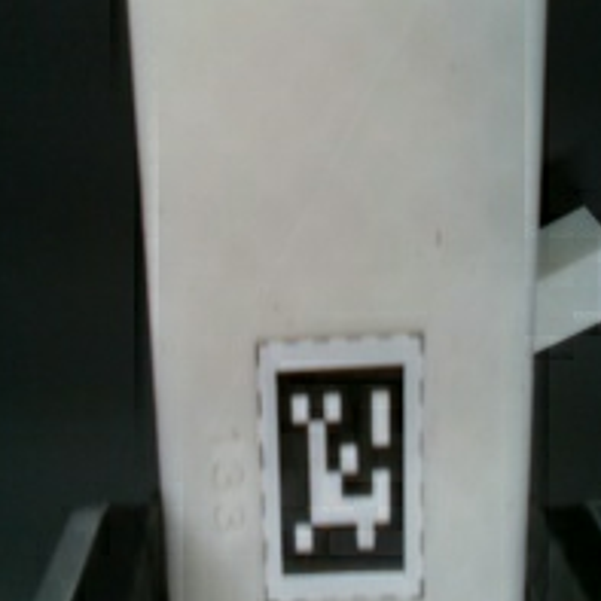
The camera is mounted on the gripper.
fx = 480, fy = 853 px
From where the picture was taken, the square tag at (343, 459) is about 7.1 cm away.
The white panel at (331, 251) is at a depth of 6.7 cm.
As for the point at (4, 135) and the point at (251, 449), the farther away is the point at (4, 135).
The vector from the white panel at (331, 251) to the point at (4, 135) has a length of 24.4 cm.
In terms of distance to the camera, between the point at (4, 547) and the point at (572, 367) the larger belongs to the point at (4, 547).
